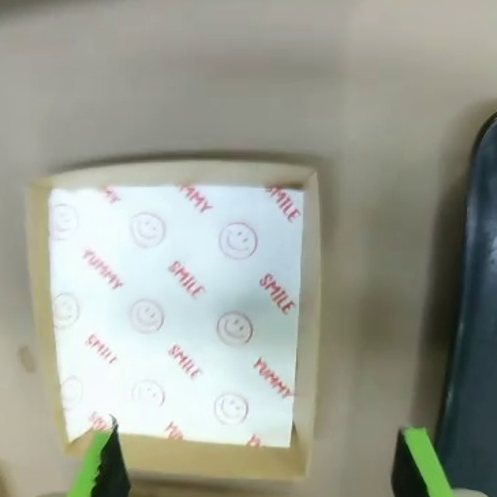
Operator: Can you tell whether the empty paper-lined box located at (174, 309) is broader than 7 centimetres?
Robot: yep
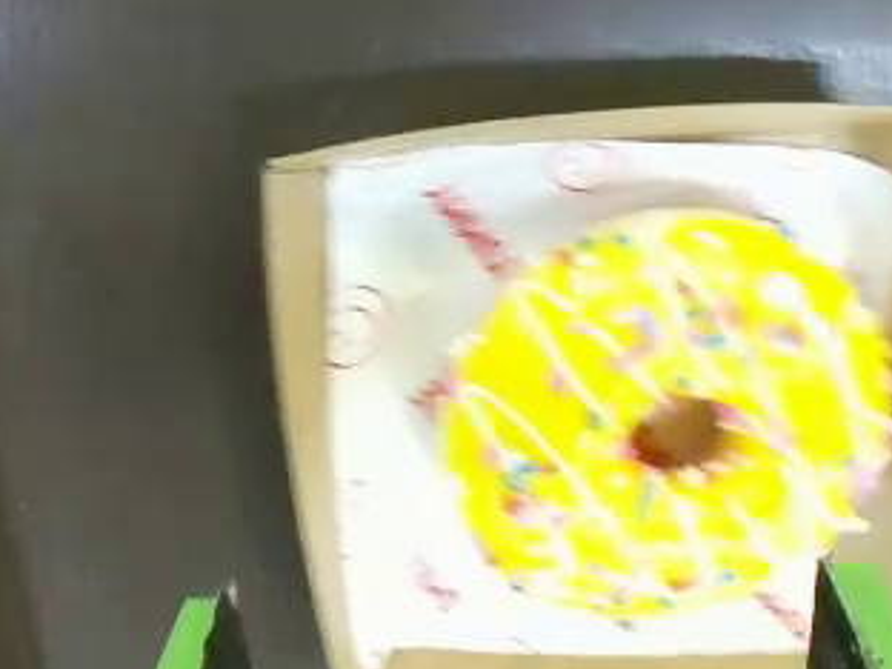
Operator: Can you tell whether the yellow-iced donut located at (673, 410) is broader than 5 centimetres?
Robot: yep
